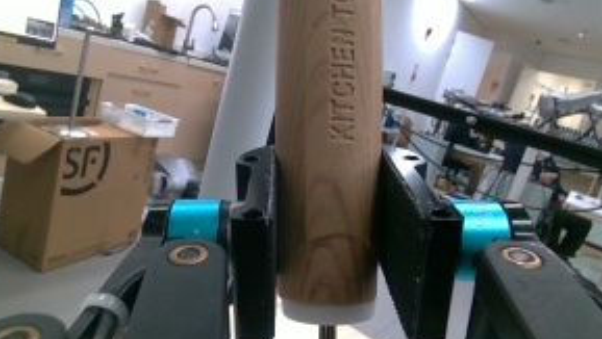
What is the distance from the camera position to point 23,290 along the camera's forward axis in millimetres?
1586

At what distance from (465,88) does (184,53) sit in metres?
3.460

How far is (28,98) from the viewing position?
1.444 metres

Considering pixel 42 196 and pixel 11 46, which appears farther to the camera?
pixel 11 46

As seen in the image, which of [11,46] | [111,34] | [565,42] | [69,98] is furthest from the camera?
[565,42]

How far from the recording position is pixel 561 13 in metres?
4.957

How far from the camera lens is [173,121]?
2057 mm

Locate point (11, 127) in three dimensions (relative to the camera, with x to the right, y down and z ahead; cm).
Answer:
(-108.2, -15.5, 163.6)

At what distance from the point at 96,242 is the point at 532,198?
2.784 meters

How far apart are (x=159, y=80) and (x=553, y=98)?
2.478m

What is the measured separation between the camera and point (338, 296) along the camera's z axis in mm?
91

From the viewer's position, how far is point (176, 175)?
2.602 metres

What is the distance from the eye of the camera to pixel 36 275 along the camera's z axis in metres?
1.688

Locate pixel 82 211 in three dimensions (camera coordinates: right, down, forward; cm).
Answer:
(-88.3, 16.8, 178.6)

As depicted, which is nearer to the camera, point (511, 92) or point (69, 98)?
point (69, 98)

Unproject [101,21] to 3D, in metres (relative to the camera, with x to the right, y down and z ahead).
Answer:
(-1.293, -0.955, 2.854)

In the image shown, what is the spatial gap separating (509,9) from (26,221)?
5272 mm

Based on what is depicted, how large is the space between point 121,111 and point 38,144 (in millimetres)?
494

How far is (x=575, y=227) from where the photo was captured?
344.0cm

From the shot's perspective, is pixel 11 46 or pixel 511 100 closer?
pixel 11 46

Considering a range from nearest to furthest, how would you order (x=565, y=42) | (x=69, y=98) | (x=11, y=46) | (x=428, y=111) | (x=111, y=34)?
1. (x=428, y=111)
2. (x=11, y=46)
3. (x=69, y=98)
4. (x=111, y=34)
5. (x=565, y=42)

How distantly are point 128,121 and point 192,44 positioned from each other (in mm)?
1664

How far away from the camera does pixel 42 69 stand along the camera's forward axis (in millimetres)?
2428
